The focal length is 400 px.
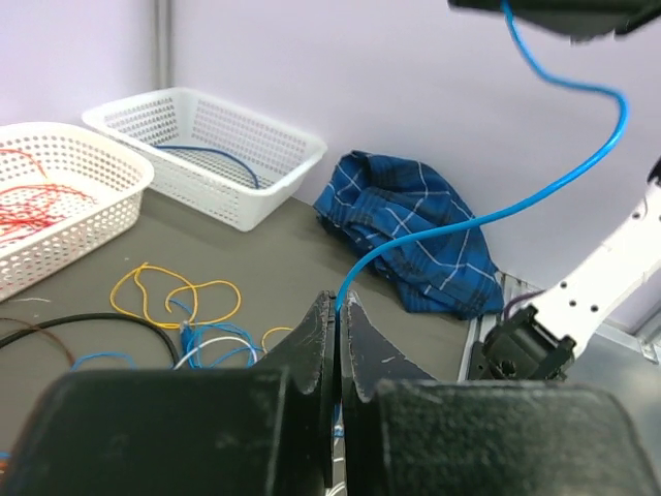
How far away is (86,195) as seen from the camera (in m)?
0.635

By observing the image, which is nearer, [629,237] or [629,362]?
[629,237]

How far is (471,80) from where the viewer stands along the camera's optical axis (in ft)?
2.047

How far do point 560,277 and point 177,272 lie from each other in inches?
25.49

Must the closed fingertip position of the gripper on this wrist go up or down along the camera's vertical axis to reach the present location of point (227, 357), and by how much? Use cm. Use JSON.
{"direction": "down", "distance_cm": 10.9}

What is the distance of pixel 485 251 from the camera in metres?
0.674

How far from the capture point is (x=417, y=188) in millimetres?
685

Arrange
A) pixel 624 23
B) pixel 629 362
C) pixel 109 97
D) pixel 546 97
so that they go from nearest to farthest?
pixel 624 23 < pixel 546 97 < pixel 629 362 < pixel 109 97

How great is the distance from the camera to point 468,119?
65.3cm

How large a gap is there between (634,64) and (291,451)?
698 mm

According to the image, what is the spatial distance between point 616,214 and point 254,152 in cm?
65.3

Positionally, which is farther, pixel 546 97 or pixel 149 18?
pixel 149 18

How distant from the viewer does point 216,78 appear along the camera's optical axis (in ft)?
2.607

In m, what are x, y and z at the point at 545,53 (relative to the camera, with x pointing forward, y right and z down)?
(0.570, 0.300, -0.279)

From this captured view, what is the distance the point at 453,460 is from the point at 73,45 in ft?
2.675

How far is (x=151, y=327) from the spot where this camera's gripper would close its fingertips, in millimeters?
404

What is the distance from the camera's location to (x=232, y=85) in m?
0.789

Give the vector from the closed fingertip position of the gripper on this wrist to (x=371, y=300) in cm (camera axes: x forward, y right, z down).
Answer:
(46.6, 5.3, 5.9)

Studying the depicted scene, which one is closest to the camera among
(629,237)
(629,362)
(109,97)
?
(629,237)

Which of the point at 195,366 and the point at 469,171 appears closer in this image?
the point at 195,366

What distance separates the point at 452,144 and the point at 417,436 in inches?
27.77

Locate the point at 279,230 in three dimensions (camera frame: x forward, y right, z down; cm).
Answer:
(69.4, -9.7, -3.0)

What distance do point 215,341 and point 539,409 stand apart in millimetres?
496

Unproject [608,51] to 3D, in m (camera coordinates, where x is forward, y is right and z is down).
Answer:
(0.544, 0.372, -0.269)

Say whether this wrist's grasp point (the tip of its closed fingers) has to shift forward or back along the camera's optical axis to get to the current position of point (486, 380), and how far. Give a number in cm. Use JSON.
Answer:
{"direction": "back", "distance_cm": 11.6}

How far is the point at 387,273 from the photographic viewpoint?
623 mm

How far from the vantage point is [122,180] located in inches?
24.83
